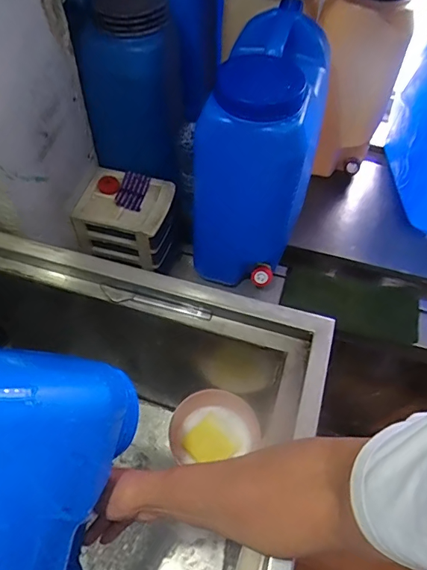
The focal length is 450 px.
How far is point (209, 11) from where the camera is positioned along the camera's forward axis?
931 mm

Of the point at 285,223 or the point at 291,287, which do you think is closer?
the point at 285,223

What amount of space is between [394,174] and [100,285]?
812 mm

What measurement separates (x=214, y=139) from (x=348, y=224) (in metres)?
0.530

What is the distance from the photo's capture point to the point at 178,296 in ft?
2.122

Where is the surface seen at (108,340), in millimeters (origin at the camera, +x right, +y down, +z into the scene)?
(-260, 137, 1116)

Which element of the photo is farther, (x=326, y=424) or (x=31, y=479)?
(x=326, y=424)

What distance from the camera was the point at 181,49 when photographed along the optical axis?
86.6cm

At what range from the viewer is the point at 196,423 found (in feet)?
2.746

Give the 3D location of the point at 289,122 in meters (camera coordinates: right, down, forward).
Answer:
(0.102, -0.219, 0.613)

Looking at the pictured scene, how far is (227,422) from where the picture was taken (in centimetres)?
84.5

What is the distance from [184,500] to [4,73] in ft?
1.885

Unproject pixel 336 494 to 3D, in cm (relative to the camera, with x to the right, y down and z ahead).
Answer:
(10.9, 18.6, 40.2)

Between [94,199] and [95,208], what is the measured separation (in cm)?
2.3

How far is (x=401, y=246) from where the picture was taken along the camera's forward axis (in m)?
1.066

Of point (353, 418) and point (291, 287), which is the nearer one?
point (291, 287)

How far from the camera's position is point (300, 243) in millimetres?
1035

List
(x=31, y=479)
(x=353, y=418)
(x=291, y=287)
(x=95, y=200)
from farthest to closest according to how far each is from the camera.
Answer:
(x=353, y=418)
(x=291, y=287)
(x=95, y=200)
(x=31, y=479)

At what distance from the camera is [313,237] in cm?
104.9

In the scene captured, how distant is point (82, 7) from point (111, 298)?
477 mm

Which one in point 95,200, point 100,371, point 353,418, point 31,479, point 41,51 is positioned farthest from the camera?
point 353,418

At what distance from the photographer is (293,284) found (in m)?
0.969

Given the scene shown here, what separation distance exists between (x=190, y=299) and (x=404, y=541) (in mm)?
407
